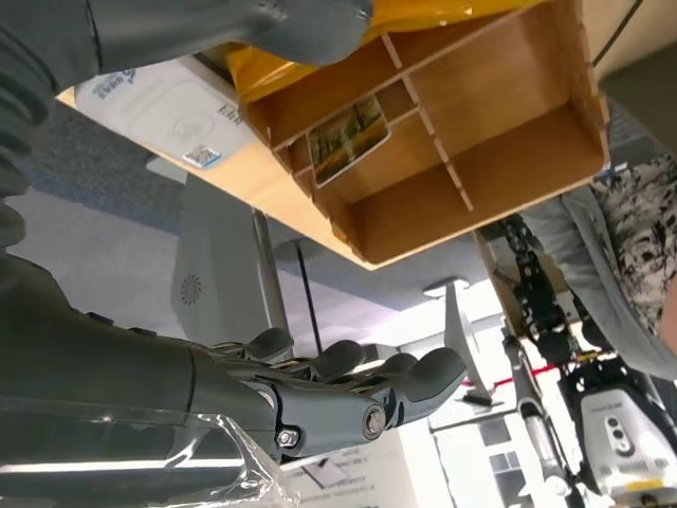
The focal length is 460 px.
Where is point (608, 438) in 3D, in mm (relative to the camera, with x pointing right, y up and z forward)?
(972, -666, 1647)

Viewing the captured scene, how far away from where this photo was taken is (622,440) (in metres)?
1.618

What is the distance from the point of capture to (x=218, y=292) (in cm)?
128.7

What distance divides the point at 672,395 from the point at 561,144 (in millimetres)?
1825

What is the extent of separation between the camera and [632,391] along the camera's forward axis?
166.6cm

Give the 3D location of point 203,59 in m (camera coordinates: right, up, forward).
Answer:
(-0.094, 0.135, 0.314)

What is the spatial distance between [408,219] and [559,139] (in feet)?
0.411

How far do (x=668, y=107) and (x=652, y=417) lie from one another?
162.7 centimetres

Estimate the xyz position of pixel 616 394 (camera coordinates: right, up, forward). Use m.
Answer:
(1.007, -0.510, 1.664)

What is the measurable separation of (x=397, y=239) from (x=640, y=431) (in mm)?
1707

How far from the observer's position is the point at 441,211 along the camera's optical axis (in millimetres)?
368

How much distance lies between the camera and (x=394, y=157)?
1.218 ft

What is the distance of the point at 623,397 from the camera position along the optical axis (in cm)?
165.4

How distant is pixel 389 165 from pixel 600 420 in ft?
5.668

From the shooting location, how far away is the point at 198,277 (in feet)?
4.379

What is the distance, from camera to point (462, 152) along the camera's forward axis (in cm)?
37.1

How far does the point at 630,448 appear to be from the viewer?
5.251 ft
